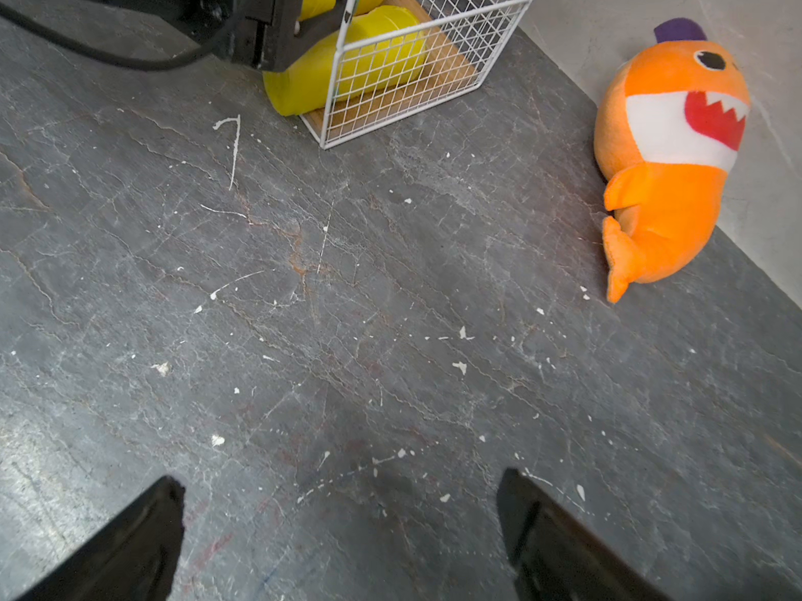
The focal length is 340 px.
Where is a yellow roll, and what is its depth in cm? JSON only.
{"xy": [386, 63], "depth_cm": 26.1}
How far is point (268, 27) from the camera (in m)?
0.17
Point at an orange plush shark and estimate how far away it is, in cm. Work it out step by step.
Location: (676, 101)
Opposite edges: (616, 301), (699, 27)
Size in the image = sqrt((699 - 616)^2 + (301 - 27)^2) = 286 px
True size: about 23.2 cm
Depth = focal length * true size / size in the image = 340 * 23.2 / 286 = 27.6 cm
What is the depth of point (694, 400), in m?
0.28
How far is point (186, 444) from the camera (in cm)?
19.5
